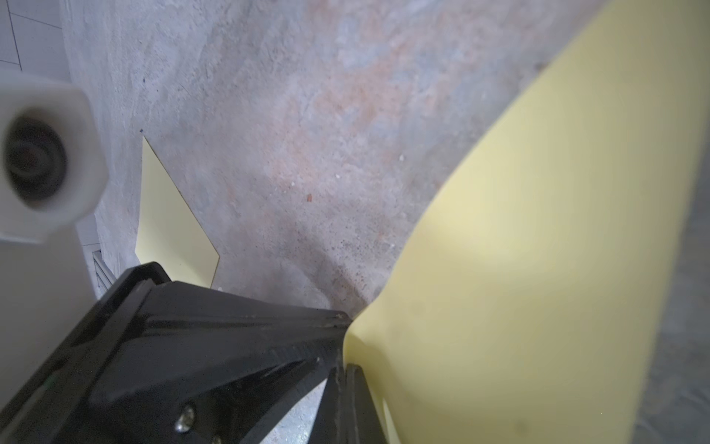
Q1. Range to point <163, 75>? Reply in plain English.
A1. The camera is 7.4 inches from point <163, 75>.

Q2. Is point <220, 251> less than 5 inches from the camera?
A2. No

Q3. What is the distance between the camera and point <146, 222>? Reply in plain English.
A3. It's 10.6 inches away.

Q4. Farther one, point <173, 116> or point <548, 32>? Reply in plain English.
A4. That's point <173, 116>.

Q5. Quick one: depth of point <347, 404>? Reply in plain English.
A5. Close to 2.9 inches.

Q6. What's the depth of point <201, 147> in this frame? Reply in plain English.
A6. The camera is 6.7 inches from point <201, 147>.

